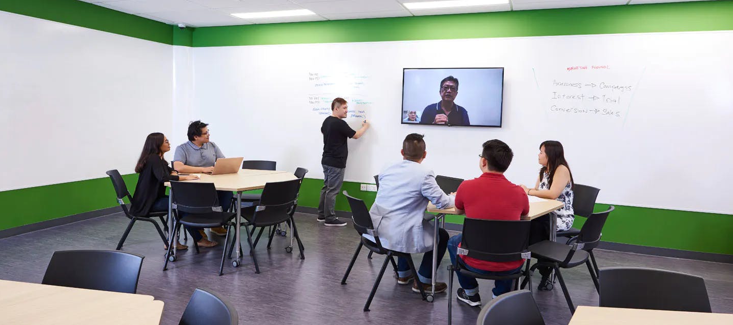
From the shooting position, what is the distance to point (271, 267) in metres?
4.34

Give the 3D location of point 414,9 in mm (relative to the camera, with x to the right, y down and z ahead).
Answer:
(564, -1778, 5602)

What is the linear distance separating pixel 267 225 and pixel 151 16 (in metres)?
3.97

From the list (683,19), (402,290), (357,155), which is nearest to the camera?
(402,290)

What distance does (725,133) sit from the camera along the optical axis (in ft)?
16.0

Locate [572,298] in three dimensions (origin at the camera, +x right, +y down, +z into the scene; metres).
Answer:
(1.63, 1.07, 3.79)

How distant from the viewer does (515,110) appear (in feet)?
18.4

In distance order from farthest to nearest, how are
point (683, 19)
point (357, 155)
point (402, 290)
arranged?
1. point (357, 155)
2. point (683, 19)
3. point (402, 290)

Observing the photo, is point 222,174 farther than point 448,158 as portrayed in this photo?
No

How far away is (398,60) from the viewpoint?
239 inches

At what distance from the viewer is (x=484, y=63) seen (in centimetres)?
568

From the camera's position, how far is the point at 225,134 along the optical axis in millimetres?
7133

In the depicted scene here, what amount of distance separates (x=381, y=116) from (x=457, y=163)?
115cm

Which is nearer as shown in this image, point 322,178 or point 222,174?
point 222,174

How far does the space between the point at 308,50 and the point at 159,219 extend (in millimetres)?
2983

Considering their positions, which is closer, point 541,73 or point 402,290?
point 402,290

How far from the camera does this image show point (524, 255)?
3025 millimetres

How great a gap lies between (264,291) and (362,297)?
30.3 inches

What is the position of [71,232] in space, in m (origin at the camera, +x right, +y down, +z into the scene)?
(-3.27, 0.78, 5.34)

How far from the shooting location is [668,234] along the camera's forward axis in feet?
16.8

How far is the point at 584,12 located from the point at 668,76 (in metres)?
1.10

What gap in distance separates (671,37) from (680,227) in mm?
1985

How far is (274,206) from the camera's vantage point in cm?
419
